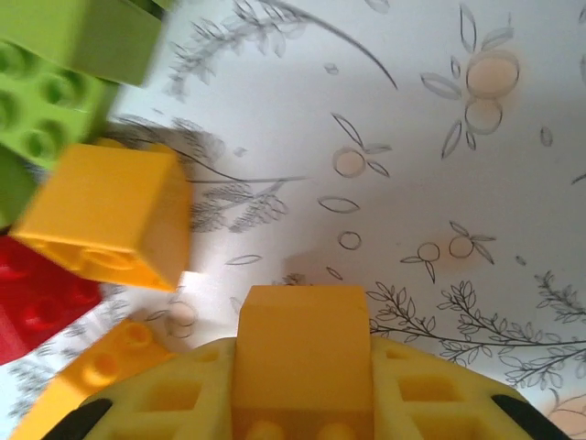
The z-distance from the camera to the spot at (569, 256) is 9.9 cm.
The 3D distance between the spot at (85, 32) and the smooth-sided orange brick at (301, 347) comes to 8.1 cm.
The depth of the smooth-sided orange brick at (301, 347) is 7.7 cm.
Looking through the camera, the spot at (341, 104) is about 9.8 cm away.
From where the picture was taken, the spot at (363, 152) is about 10.0 cm away.
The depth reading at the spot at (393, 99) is 9.6 cm.
